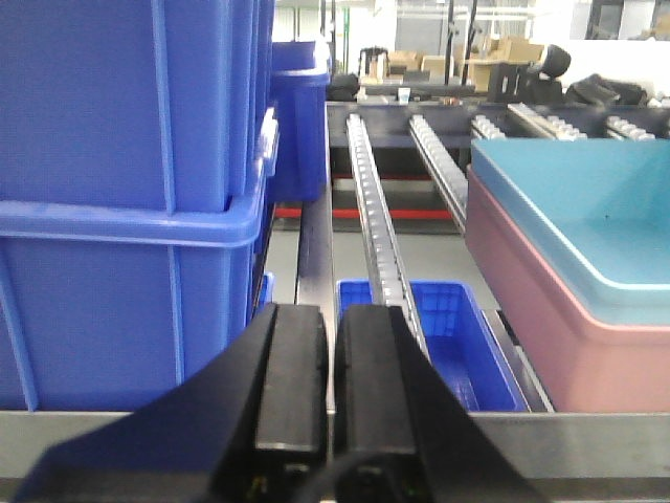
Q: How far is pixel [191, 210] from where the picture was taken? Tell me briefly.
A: Seen from the camera, pixel [191, 210] lies at a depth of 0.309 meters.
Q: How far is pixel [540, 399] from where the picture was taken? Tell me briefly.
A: Seen from the camera, pixel [540, 399] lies at a depth of 0.415 meters.
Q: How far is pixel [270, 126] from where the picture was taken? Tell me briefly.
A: Seen from the camera, pixel [270, 126] lies at a depth of 0.527 meters.
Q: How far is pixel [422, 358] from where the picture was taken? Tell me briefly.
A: Seen from the camera, pixel [422, 358] lies at a depth of 0.096 meters.
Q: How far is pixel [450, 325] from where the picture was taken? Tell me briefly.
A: Seen from the camera, pixel [450, 325] lies at a depth of 1.413 meters.
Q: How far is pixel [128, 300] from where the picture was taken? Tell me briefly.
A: Seen from the camera, pixel [128, 300] lies at a depth of 0.329 meters.
